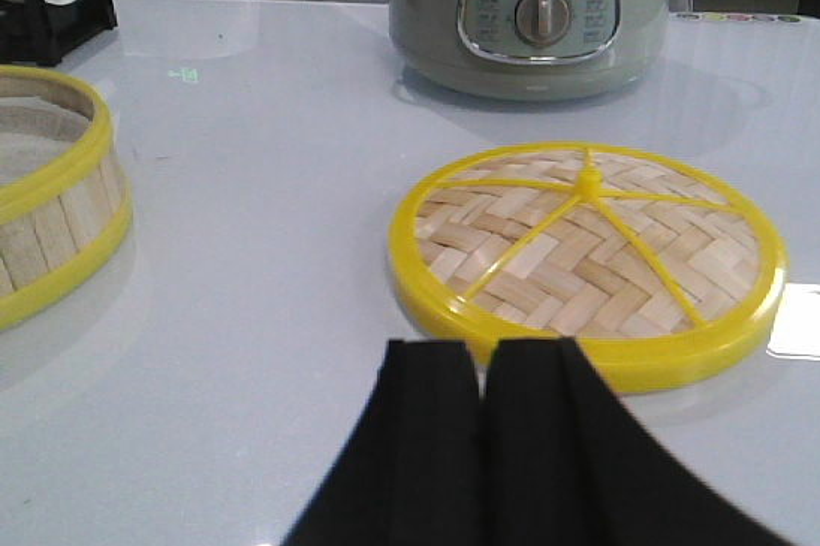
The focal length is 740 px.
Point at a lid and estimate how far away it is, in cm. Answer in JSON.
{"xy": [623, 250], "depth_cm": 37.5}
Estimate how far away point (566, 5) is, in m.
0.539
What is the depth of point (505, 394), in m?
0.100
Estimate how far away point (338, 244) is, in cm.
43.6
